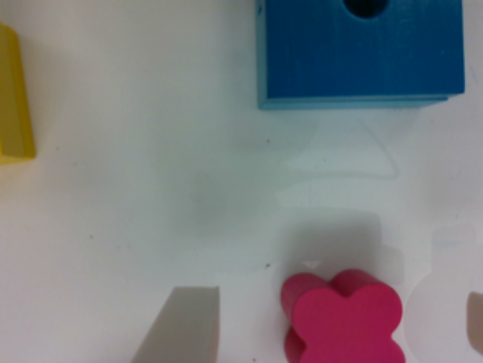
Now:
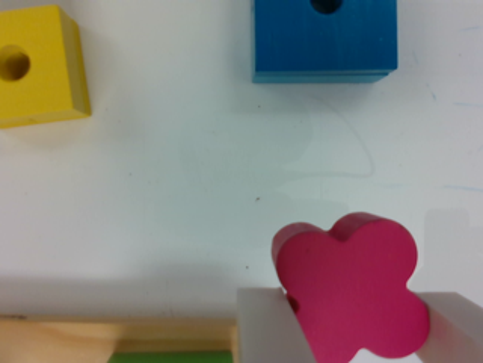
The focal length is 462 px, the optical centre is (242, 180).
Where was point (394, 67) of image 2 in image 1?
[460, 91]
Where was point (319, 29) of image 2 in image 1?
[356, 38]
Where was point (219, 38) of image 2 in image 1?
[213, 49]
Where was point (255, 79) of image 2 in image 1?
[265, 106]
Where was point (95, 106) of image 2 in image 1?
[42, 144]
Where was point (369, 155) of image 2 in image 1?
[415, 203]
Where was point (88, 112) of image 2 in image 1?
[30, 153]
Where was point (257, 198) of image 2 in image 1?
[266, 265]
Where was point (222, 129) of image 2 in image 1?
[219, 172]
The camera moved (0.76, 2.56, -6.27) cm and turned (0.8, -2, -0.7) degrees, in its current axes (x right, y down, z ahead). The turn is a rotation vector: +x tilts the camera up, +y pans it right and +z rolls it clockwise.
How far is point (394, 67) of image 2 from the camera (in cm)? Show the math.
Same point in image 1: (460, 91)
Lens distortion: small
Without the rotation = (460, 91) rotated by (-0.8, 2, 0.7) degrees = (481, 99)
Disparity in x = 481 - 394 = 87 px
Pixels from centre = 481 - 242 = 239 px
Depth = (focal length * move right - pixels from centre * move ahead) / disparity = (462 * 0.76 - 239 * (-6.27)) / 87 = (351.12 - (-1498.53)) / 87 = 1849.65 / 87 = 21.3 cm
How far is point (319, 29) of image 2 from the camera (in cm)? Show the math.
Same point in image 1: (356, 38)
Lens distortion: small
Without the rotation = (356, 38) rotated by (-0.8, 2, 0.7) degrees = (374, 45)
Disparity in x = 374 - 319 = 55 px
Pixels from centre = 374 - 242 = 132 px
Depth = (focal length * move right - pixels from centre * move ahead) / disparity = (462 * 0.76 - 132 * (-6.27)) / 55 = (351.12 - (-827.64)) / 55 = 1178.76 / 55 = 21.4 cm
